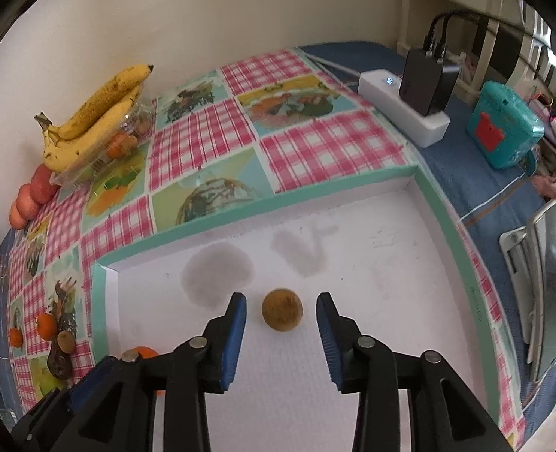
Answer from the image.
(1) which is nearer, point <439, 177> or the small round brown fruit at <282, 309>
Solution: small round brown fruit at <282, 309>
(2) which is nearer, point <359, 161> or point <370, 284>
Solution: point <370, 284>
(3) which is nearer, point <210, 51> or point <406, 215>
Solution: point <406, 215>
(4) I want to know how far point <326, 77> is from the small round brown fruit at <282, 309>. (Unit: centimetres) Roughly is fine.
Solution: 31
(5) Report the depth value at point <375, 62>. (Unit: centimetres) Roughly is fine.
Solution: 29
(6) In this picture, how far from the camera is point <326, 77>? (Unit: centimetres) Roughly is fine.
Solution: 27
